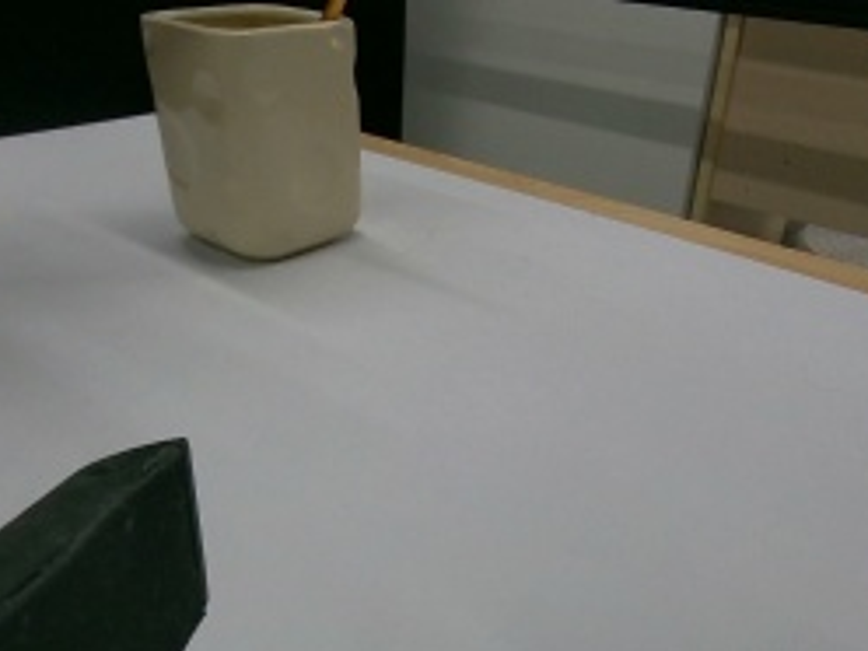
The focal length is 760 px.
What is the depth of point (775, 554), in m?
0.22
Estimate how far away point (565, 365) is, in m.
0.31
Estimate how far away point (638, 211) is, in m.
0.48
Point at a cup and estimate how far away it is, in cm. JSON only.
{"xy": [246, 61], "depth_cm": 32.9}
